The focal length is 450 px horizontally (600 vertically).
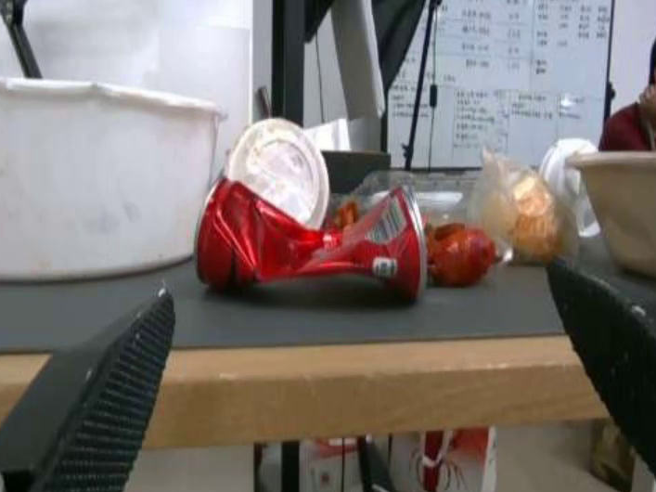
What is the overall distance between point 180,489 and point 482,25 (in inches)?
101.34

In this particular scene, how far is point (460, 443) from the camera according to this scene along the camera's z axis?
1310 mm

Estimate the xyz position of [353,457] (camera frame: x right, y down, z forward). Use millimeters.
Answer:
(62, 378, 1077)

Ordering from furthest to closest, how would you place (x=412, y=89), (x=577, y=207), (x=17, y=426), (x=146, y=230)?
(x=412, y=89) → (x=577, y=207) → (x=146, y=230) → (x=17, y=426)

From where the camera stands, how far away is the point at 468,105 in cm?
273.8

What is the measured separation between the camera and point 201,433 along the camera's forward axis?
0.174 meters

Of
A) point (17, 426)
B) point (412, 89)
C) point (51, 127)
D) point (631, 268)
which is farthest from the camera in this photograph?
point (412, 89)

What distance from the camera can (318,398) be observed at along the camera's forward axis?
18.2 cm

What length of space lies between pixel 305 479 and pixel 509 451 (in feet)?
3.225

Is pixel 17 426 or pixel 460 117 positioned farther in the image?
pixel 460 117

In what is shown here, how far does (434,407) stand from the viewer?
0.625 ft

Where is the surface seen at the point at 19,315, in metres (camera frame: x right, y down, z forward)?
(-0.158, 0.027, 0.227)

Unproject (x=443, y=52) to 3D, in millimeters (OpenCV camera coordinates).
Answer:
(683, -854, 2683)

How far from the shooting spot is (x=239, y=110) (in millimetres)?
749

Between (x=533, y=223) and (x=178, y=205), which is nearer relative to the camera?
(x=178, y=205)

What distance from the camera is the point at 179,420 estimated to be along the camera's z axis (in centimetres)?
17.2

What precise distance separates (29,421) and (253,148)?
11.72 inches

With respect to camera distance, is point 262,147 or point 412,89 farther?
point 412,89

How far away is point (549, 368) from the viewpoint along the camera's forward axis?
0.644 ft

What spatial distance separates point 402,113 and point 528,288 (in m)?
2.459

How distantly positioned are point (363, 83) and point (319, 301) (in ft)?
3.803

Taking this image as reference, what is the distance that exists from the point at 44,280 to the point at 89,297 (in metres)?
0.047

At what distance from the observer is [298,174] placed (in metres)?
0.372
